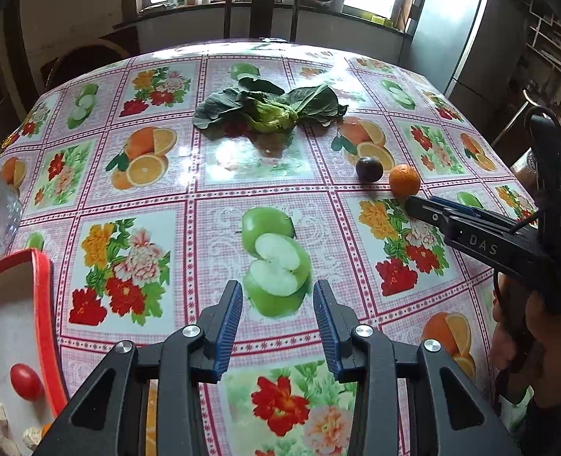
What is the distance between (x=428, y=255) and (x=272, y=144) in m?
0.19

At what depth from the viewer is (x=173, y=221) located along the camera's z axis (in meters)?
0.17

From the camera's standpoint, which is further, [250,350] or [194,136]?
[194,136]

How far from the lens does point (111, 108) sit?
0.734 feet

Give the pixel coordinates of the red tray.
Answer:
[48, 311]

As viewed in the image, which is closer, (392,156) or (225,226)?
(225,226)

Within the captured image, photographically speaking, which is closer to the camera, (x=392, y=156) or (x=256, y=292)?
(x=256, y=292)

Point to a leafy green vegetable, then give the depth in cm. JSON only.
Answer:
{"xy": [268, 110], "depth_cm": 21.4}

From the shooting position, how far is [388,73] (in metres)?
0.34

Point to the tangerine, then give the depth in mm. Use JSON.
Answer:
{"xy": [403, 181], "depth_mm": 206}

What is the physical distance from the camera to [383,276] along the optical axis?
172 millimetres

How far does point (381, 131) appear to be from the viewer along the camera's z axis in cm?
26.6

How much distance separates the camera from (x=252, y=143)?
230 mm

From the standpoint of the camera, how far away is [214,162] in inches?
8.32

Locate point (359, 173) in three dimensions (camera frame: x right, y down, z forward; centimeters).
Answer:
(7.8, -5.4, 22.0)

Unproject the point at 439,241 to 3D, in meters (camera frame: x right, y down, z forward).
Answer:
(0.162, 0.014, 0.198)

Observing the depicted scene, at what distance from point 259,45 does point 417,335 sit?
446mm

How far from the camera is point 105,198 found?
178 millimetres

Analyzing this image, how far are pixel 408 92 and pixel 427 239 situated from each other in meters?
0.30

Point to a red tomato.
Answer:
(26, 382)

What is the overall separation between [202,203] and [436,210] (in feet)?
0.63
